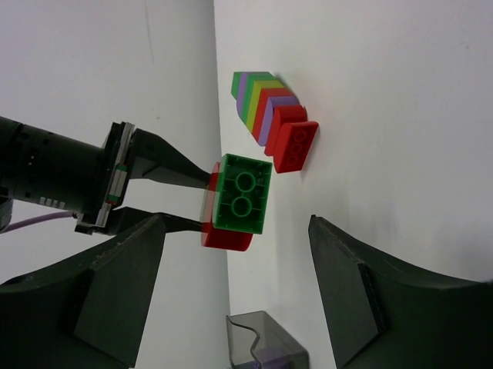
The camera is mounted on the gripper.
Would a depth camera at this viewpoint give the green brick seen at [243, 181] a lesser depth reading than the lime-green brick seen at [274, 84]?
Yes.

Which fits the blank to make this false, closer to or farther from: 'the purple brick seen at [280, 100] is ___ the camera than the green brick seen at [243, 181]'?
Closer to.

